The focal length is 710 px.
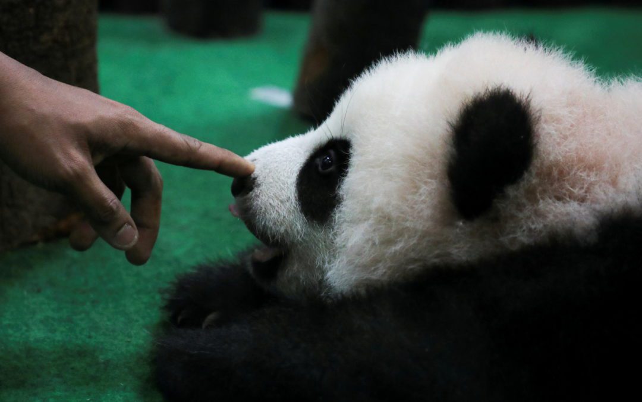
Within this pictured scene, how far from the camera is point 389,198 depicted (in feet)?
4.98

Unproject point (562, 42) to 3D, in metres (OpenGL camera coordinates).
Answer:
(1.91, 1.25, -5.61)

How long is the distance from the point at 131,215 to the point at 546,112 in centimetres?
107

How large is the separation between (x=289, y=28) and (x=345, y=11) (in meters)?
2.70

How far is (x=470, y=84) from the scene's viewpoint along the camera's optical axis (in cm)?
152

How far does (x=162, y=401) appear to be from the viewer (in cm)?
161

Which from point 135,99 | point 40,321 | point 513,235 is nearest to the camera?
point 513,235

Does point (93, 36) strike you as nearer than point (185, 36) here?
Yes

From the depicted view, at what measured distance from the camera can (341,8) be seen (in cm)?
371

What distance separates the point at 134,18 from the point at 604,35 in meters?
4.09

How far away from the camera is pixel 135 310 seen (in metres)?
2.07

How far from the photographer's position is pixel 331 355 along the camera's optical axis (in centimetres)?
133

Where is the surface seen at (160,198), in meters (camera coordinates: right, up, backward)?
(-0.43, 0.01, -1.89)

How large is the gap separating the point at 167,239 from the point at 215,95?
187cm

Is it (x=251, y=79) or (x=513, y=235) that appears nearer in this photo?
(x=513, y=235)

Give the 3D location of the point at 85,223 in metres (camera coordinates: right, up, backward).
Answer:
(-0.63, -0.06, -1.88)

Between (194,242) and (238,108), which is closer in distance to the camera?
(194,242)

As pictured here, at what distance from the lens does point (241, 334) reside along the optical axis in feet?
4.87

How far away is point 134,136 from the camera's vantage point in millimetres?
1608

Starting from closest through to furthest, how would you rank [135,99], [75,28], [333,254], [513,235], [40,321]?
1. [513,235]
2. [333,254]
3. [40,321]
4. [75,28]
5. [135,99]

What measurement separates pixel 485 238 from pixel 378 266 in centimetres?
24

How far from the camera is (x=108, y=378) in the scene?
1.69m

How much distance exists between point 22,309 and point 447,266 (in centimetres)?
127
